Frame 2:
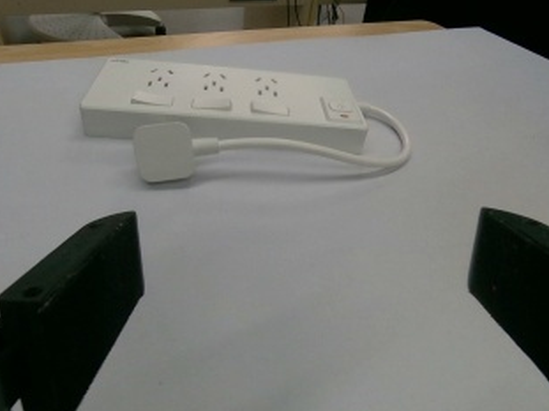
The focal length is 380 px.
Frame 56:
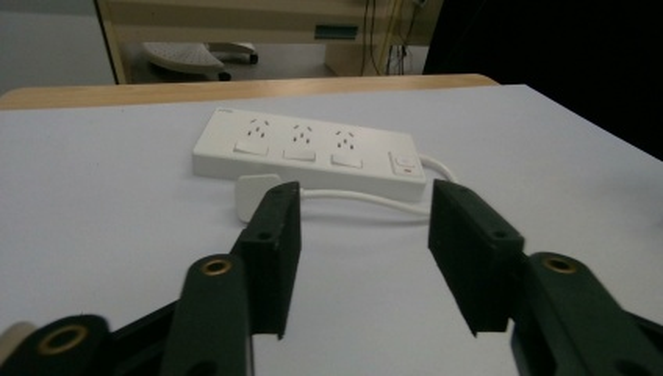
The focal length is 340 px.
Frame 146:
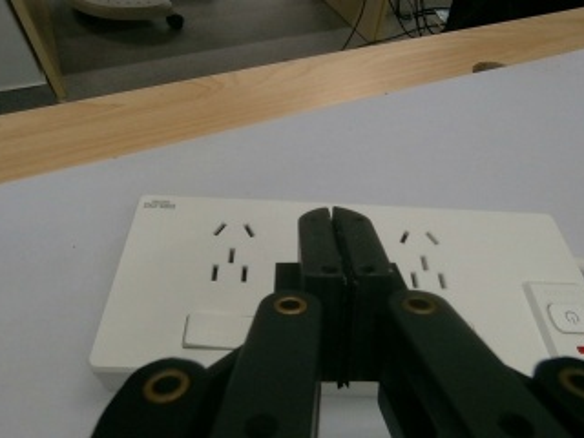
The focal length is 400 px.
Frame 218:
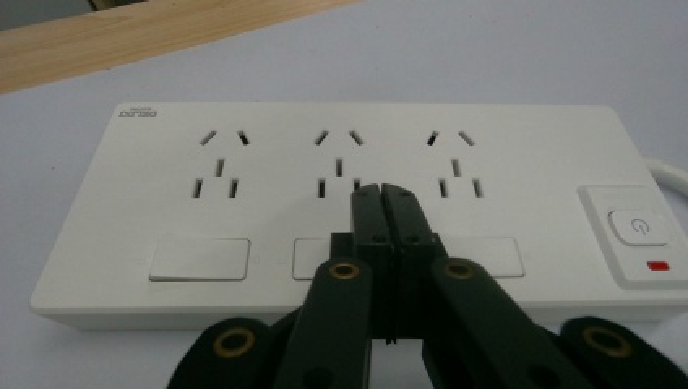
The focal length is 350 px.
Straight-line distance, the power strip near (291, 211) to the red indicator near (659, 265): twelve centimetres.
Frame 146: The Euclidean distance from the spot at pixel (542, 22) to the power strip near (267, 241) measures forty-six centimetres.
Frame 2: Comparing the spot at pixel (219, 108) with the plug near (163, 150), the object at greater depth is the spot at pixel (219, 108).
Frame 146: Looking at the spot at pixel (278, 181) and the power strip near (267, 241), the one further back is the spot at pixel (278, 181).
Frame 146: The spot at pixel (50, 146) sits twenty-seven centimetres from the camera.
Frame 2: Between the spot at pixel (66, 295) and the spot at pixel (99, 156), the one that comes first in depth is the spot at pixel (66, 295).
